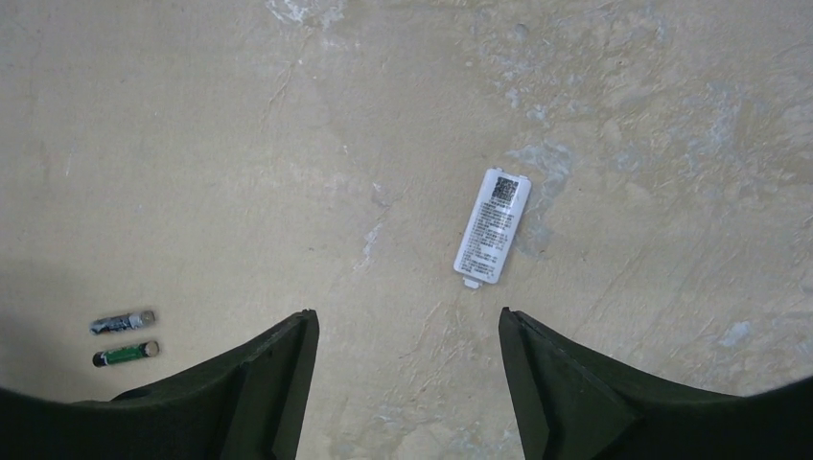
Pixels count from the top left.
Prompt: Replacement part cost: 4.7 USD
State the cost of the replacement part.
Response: The replacement part costs 4.7 USD.

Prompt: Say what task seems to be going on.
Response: The gripper seems to be about to pick up a small item from the floor, though the photo doesn't make the task certain.

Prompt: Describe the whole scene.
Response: Two dark gripper fingers reach in from the bottom over a worn, beige-grey surface with pale scuffs. A white, rounded rectangular piece with dark printed text lies right of centre, and two small cylinders that look like batteries lie at the lower left.

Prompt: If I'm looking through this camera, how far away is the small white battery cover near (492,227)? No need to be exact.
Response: 213mm

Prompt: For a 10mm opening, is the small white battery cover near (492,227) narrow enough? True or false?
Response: false

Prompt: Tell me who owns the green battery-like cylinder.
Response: Can't tell from the photo.

